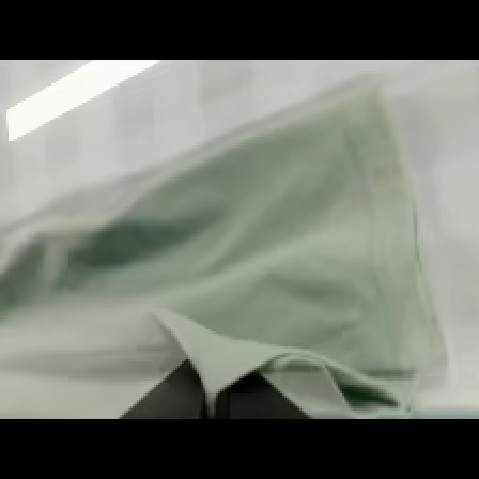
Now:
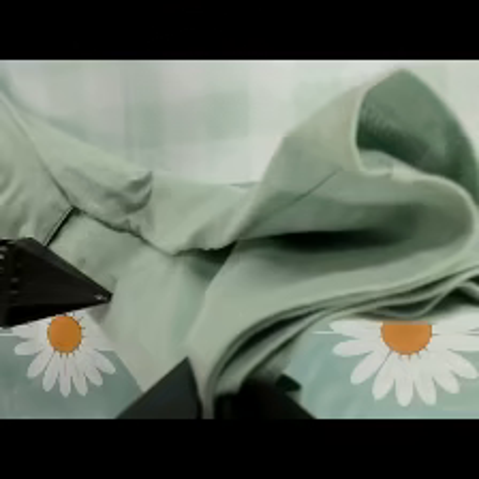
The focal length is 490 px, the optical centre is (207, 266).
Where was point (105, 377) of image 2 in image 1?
out of view
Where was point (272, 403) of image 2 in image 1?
on the gripper
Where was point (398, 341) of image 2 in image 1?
out of view
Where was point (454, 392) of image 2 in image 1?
out of view
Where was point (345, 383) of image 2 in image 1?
out of view
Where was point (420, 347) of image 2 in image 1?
out of view
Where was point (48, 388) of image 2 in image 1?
out of view
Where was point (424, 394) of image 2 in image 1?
out of view
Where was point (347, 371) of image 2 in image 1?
out of view
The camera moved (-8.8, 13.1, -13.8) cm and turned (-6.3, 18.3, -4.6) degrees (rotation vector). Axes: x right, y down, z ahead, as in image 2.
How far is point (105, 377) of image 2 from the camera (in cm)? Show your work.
In image 1: out of view, so can't triangulate
Depth: about 47.6 cm
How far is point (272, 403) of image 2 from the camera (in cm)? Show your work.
In image 1: it moves with the camera, so can't triangulate
Depth: about 14.1 cm
